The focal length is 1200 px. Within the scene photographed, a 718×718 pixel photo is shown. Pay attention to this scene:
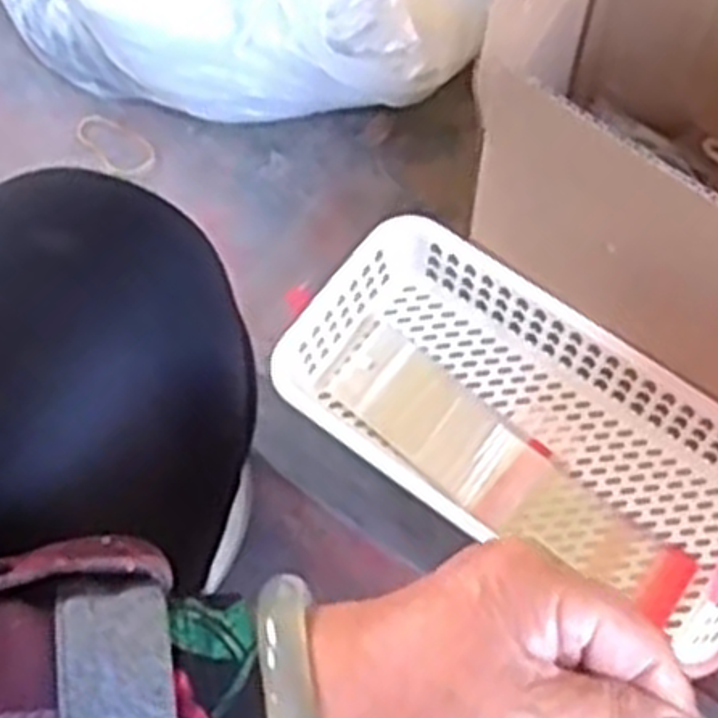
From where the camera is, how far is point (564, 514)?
637mm

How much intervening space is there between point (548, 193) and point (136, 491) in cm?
23.2

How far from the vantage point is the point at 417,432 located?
65.0cm

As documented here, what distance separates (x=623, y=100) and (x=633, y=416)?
0.184 m

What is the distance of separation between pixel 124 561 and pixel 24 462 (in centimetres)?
7.5

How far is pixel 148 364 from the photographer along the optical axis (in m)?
0.421

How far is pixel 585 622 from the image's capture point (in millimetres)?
326

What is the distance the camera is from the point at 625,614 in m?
0.330

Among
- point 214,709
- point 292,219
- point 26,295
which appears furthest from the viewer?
point 292,219

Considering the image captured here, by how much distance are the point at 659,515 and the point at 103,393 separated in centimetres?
34.4

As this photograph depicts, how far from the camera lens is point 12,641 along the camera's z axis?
1.078 feet

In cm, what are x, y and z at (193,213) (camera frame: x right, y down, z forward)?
(-9.9, -8.8, 70.9)

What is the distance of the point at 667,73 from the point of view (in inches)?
25.60

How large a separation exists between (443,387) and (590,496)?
0.097 metres

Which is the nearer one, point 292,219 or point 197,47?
point 197,47

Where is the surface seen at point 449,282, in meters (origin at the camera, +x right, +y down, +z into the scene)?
(0.051, -0.043, 0.665)

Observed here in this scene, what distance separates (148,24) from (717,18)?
29.8 cm

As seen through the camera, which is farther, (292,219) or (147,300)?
(292,219)

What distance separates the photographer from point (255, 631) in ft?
1.096

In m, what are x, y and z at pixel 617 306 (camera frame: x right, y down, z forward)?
(0.125, -0.026, 0.582)

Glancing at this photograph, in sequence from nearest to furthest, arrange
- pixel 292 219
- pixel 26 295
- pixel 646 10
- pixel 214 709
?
pixel 214 709 → pixel 26 295 → pixel 646 10 → pixel 292 219

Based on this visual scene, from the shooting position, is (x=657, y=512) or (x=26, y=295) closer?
(x=26, y=295)

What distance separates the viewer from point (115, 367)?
415 mm
